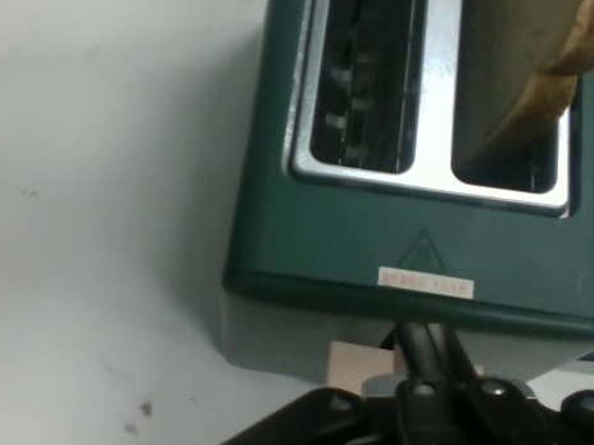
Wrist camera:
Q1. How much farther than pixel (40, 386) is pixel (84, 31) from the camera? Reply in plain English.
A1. Pixel (84, 31) is farther from the camera than pixel (40, 386) by 6.8 centimetres.

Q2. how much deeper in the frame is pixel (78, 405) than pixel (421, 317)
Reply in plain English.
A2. Pixel (78, 405) sits deeper in the scene than pixel (421, 317), by 13.4 centimetres.

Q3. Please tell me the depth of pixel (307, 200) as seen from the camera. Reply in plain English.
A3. The image puts pixel (307, 200) at a depth of 25.6 centimetres.

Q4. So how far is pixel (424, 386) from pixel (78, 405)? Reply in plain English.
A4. The distance from pixel (424, 386) to pixel (78, 405) is 28.5 centimetres.

